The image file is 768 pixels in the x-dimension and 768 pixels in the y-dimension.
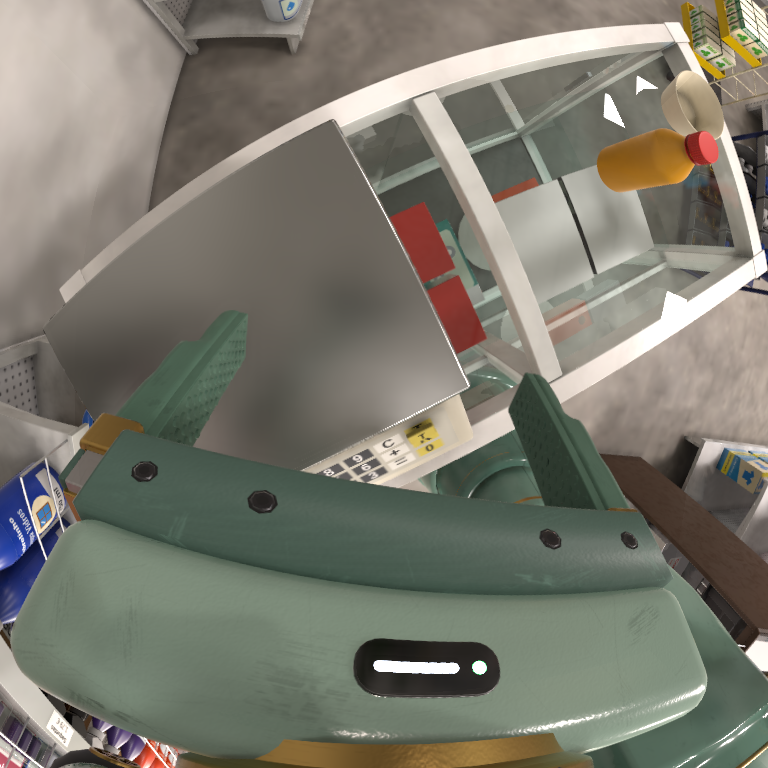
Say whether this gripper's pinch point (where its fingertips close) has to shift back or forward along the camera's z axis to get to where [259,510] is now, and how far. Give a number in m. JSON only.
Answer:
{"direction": "back", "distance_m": 0.097}

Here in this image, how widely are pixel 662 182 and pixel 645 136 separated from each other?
0.178 feet

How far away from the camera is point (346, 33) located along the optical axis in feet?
3.351

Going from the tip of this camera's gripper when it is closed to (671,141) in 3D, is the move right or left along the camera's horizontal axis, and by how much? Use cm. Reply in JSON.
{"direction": "right", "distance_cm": 29.2}

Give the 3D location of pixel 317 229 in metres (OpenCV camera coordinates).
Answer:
(-0.054, -0.126, 0.303)

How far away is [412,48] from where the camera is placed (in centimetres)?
105.7

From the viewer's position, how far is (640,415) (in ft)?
5.142

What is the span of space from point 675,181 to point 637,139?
2.51 inches

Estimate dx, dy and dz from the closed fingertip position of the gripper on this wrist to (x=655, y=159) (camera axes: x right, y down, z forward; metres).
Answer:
(0.282, -0.226, 0.142)

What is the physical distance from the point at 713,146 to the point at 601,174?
0.549 feet

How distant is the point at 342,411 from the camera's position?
352mm

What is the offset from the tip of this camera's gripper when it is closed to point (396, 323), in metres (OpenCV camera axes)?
(0.010, -0.043, 0.179)

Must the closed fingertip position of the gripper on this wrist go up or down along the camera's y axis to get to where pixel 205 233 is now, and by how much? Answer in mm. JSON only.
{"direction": "up", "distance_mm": 120}

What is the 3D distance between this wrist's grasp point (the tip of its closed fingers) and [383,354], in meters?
0.187

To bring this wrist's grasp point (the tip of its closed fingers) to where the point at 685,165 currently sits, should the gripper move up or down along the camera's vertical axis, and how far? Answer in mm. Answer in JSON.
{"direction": "up", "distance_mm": 216}

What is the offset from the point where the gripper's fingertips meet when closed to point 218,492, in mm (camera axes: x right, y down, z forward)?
(-27, 25, -96)

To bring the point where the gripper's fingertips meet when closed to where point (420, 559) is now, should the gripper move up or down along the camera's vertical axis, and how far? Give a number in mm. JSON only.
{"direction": "down", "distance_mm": 34}

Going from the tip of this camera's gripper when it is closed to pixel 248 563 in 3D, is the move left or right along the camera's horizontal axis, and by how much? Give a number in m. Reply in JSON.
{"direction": "left", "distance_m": 0.020}

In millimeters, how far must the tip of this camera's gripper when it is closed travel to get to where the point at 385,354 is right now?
187

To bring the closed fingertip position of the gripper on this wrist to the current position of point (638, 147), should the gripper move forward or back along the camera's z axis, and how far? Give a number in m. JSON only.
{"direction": "forward", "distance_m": 0.159}
